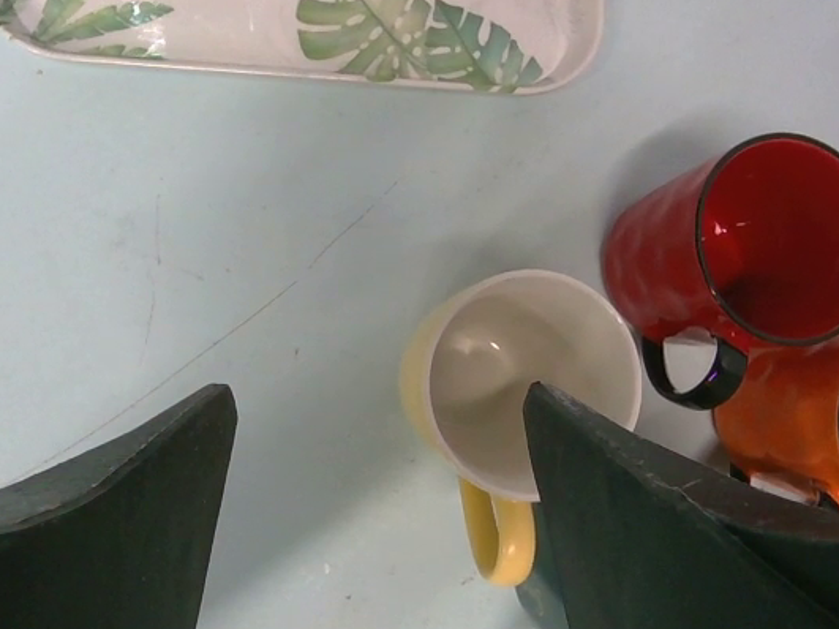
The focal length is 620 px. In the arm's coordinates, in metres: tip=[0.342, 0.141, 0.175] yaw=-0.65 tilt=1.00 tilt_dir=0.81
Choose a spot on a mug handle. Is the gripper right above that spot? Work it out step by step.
Mug handle: at (500, 525)
Where the gripper would land: (329, 395)
Error right in the picture ≈ 0.054 m
Error up in the picture ≈ -0.047 m
Picture right, in the arm's axes = (cos(yaw), sin(yaw)) = (cos(-0.65), sin(-0.65)) = (0.796, -0.605)
Picture up, in the arm's axes = (-sin(yaw), cos(yaw)) = (0.605, 0.796)
Move = error right * picture right + error up * picture up = 0.054 * (0.796, -0.605) + (-0.047) * (0.605, 0.796) = (0.015, -0.070) m
Target = tip + move = (0.342, 0.141) + (0.015, -0.070) = (0.357, 0.071) m
Length of the move = sqrt(0.015^2 + (-0.070)^2) = 0.072 m
Lined up (within 0.02 m)? 0.072 >= 0.02, so no
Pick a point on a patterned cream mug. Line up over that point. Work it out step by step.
Patterned cream mug: at (525, 327)
Where the gripper would land: (329, 395)
Error right in the picture ≈ 0.085 m
Error up in the picture ≈ 0.030 m
Picture right, in the arm's axes = (cos(yaw), sin(yaw)) = (cos(-0.65), sin(-0.65)) = (0.796, -0.605)
Picture up, in the arm's axes = (-sin(yaw), cos(yaw)) = (0.605, 0.796)
Move = error right * picture right + error up * picture up = 0.085 * (0.796, -0.605) + 0.030 * (0.605, 0.796) = (0.086, -0.028) m
Target = tip + move = (0.342, 0.141) + (0.086, -0.028) = (0.428, 0.113) m
Length of the move = sqrt(0.086^2 + (-0.028)^2) = 0.090 m
Already lined up (within 0.02 m)? 0.090 >= 0.02, so no
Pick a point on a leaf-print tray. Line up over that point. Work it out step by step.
Leaf-print tray: at (455, 16)
Where the gripper would land: (329, 395)
Error right in the picture ≈ 0.065 m
Error up in the picture ≈ 0.195 m
Picture right, in the arm's axes = (cos(yaw), sin(yaw)) = (cos(-0.65), sin(-0.65)) = (0.796, -0.605)
Picture up, in the arm's axes = (-sin(yaw), cos(yaw)) = (0.605, 0.796)
Move = error right * picture right + error up * picture up = 0.065 * (0.796, -0.605) + 0.195 * (0.605, 0.796) = (0.170, 0.116) m
Target = tip + move = (0.342, 0.141) + (0.170, 0.116) = (0.512, 0.257) m
Length of the move = sqrt(0.170^2 + 0.116^2) = 0.206 m
Already lined up (within 0.02 m)? 0.206 >= 0.02, so no
